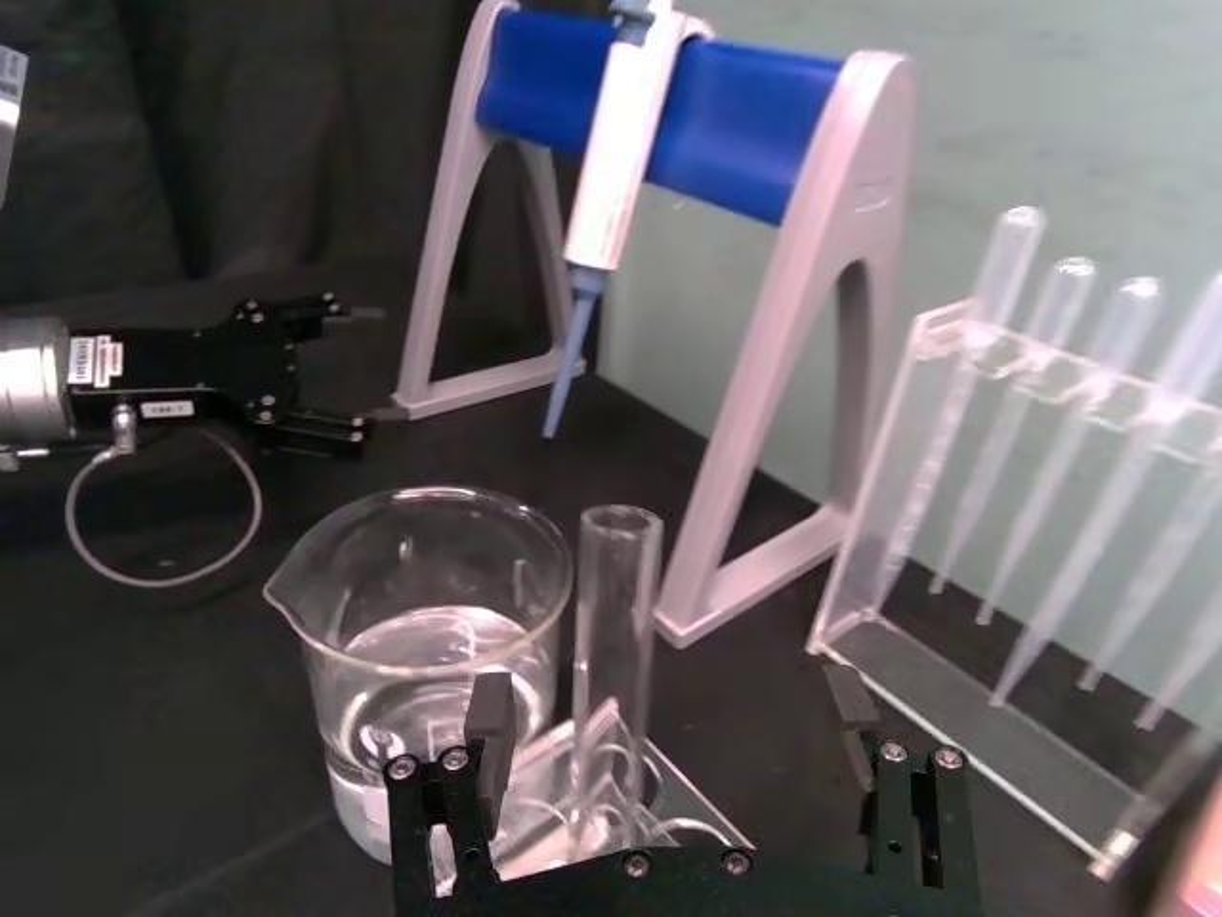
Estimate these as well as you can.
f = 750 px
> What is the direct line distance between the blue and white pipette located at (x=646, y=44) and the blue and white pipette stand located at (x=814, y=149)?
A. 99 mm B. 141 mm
A. 99 mm
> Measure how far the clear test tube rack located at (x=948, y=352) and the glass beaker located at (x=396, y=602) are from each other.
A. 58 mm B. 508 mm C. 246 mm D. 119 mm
C. 246 mm
